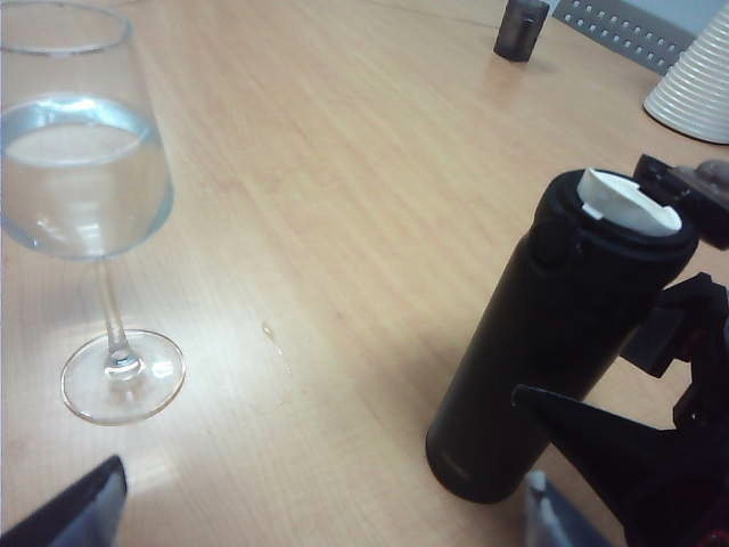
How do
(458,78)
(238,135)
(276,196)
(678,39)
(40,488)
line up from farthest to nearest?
(678,39)
(458,78)
(238,135)
(276,196)
(40,488)

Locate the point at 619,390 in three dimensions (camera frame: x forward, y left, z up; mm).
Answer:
(411, -194, -91)

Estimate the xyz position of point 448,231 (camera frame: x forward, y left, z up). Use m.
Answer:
(0.529, -0.076, 0.044)

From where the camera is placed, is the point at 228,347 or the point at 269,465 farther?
the point at 228,347

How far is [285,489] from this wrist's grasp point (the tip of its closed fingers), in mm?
232

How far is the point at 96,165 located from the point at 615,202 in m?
0.209

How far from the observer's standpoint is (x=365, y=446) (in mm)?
335

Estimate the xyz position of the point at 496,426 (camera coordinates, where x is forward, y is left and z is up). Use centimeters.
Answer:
(27.4, -6.5, -8.0)

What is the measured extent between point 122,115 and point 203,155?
0.351 m

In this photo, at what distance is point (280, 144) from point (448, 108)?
284mm

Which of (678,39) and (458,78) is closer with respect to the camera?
(458,78)

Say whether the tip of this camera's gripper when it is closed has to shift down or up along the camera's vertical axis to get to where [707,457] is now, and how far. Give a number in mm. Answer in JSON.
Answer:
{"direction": "down", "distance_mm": 32}

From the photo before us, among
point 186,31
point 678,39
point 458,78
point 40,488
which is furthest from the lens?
point 678,39

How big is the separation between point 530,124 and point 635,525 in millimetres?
654

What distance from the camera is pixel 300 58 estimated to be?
30.98 inches

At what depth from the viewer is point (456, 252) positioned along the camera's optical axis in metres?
0.505

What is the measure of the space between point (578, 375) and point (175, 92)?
23.05 inches

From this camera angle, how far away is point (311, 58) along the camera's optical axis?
79.6 cm

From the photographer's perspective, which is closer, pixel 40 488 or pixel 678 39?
pixel 40 488

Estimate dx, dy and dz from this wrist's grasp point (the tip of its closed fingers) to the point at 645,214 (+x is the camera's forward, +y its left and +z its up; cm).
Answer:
(11.0, -11.6, 6.2)

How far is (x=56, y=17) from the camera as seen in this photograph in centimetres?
21.2

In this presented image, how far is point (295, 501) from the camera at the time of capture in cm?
30.1

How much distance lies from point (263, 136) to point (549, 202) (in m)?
0.450

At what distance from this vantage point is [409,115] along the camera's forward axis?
71.4 centimetres

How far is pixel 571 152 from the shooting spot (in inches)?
28.47

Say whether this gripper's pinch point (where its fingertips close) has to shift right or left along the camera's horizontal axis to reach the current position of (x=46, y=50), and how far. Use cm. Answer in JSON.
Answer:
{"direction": "left", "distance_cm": 10.6}

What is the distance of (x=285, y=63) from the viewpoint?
2.512 ft
